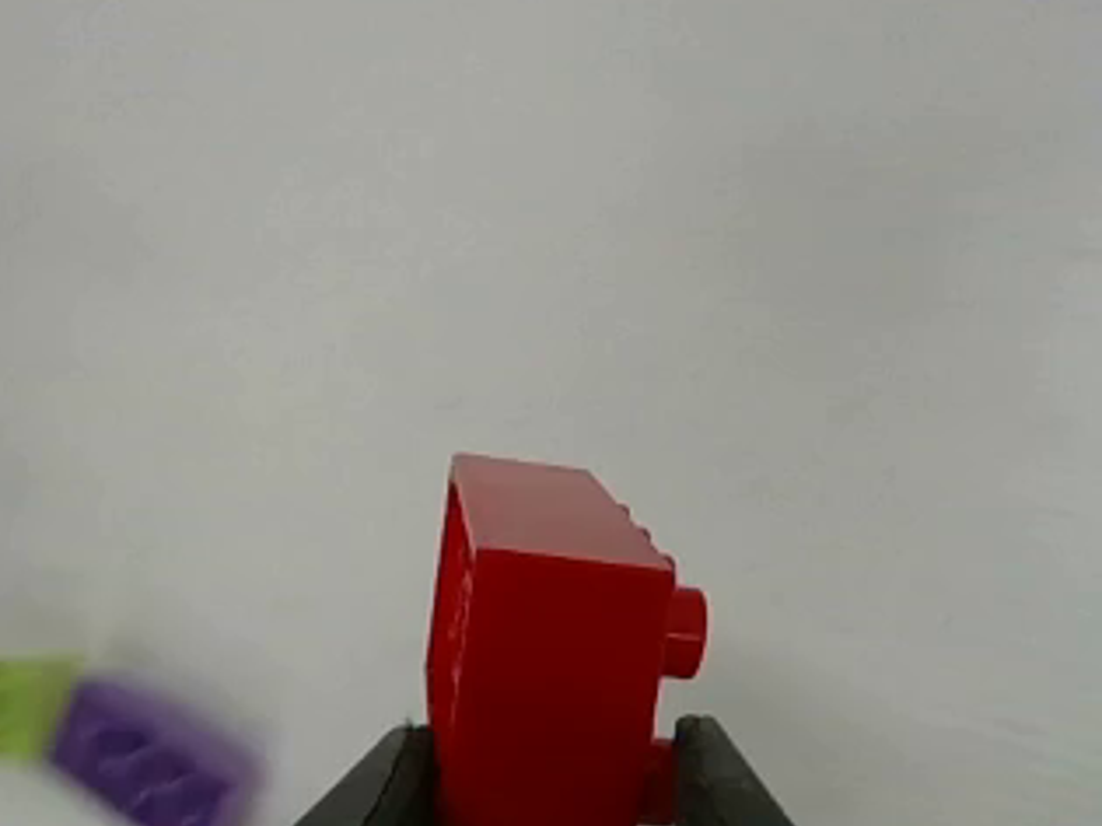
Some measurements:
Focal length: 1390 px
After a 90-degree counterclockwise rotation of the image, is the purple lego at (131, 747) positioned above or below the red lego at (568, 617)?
below
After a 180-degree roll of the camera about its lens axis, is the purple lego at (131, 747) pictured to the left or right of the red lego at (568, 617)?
right
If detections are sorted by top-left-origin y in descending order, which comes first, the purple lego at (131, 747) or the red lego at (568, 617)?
the purple lego
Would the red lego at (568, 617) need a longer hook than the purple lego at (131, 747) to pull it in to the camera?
no
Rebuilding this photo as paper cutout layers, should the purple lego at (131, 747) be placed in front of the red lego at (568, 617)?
no
